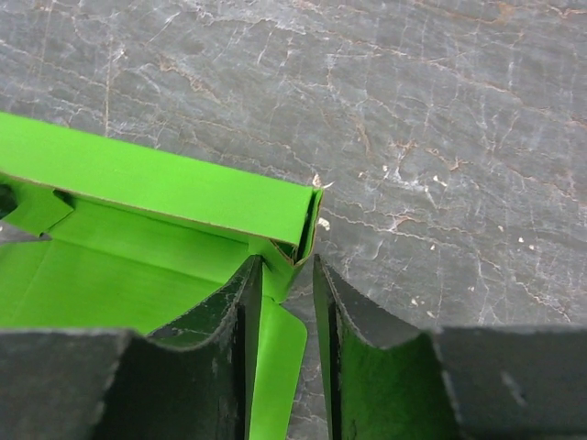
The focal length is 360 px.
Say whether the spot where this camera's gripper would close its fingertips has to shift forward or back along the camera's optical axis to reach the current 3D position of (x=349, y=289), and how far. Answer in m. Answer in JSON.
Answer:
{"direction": "back", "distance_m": 0.043}

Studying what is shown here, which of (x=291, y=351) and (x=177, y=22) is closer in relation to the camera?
(x=291, y=351)

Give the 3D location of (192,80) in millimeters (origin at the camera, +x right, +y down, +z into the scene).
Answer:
(-60, -85, 215)

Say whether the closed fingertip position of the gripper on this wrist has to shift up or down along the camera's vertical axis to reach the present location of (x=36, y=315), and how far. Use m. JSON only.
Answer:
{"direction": "down", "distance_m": 0.028}

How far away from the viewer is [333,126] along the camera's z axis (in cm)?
21.6

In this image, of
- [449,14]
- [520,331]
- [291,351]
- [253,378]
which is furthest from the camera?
[449,14]

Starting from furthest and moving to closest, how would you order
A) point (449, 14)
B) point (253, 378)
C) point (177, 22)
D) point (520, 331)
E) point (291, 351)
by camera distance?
point (449, 14) > point (177, 22) > point (291, 351) > point (253, 378) > point (520, 331)

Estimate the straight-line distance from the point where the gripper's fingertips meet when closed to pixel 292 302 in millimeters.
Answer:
43

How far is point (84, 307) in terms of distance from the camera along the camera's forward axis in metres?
0.173

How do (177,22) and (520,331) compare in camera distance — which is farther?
(177,22)

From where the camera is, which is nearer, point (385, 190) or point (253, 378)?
point (253, 378)

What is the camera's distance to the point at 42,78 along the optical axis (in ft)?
0.676

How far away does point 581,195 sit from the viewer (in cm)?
22.0

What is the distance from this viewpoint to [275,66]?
0.224 meters

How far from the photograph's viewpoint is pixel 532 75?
0.793 ft

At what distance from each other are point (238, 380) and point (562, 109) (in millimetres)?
271

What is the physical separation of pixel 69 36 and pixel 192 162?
0.168 metres

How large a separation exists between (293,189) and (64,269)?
0.440ft

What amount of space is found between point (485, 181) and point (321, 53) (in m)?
0.130

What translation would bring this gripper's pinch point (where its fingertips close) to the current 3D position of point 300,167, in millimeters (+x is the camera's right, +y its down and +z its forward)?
(7, -49, 57)

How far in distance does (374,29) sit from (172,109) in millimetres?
144

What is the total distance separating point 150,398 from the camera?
4.1 centimetres

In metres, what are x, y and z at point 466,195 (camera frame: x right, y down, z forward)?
(0.104, -0.015, 0.212)

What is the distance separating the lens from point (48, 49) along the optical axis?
0.212 m

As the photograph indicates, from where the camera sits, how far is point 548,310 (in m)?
0.197

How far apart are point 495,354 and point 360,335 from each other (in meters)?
0.039

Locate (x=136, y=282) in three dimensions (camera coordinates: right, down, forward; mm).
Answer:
(-79, 31, 180)
